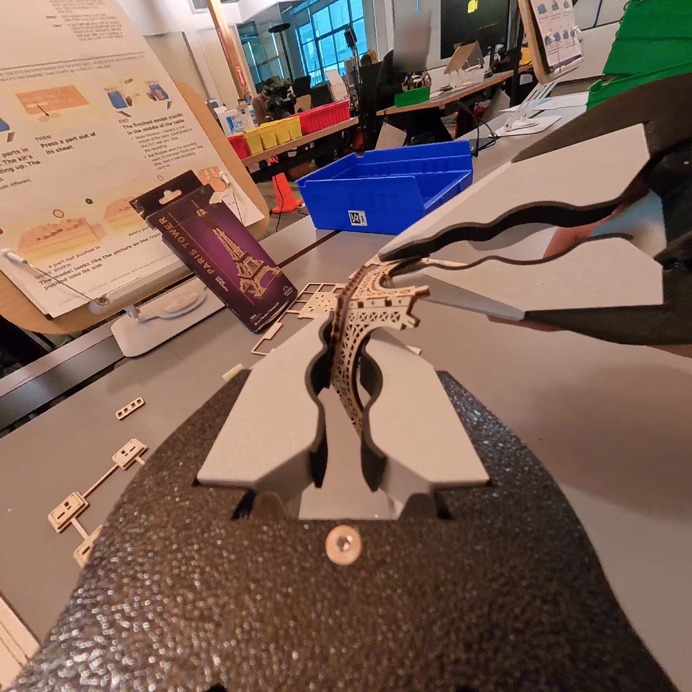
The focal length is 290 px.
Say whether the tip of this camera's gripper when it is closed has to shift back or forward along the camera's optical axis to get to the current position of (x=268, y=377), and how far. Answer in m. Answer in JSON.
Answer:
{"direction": "back", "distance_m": 0.059}

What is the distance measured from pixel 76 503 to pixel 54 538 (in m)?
0.026

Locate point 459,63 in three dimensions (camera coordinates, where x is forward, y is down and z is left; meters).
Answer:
(2.862, -2.787, -1.117)

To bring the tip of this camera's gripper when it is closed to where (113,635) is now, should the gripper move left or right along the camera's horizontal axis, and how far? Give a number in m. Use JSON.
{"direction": "left", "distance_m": 0.032}

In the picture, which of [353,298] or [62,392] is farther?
[62,392]

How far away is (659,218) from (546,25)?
113.4 centimetres

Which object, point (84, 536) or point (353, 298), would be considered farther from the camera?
point (84, 536)

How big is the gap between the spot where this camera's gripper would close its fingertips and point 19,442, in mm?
444

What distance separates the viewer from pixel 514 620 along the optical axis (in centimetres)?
4.2

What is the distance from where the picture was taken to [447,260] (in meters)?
0.439

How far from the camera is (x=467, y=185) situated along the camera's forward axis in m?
0.574

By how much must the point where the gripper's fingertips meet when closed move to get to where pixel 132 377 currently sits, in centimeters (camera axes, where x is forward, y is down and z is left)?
(23.6, 5.7, 28.6)

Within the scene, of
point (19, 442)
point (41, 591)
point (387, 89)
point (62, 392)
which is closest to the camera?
point (41, 591)

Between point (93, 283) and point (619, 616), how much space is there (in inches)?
17.59

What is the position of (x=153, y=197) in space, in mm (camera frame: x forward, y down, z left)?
(353, -181, 234)

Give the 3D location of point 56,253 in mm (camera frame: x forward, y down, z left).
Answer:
(319, -101, 318)

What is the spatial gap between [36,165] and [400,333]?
44.0cm

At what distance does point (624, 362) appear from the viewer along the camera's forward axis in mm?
252

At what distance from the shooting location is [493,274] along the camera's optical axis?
11.7cm

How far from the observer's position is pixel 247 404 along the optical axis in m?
0.083

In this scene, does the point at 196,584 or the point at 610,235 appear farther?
the point at 610,235

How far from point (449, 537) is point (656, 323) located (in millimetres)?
108

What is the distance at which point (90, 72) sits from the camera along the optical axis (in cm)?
34.6

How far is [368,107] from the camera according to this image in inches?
131.47

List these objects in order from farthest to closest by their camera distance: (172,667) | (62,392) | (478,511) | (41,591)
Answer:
(62,392) > (41,591) > (478,511) > (172,667)

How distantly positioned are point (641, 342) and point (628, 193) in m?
0.056

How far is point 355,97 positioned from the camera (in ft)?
15.370
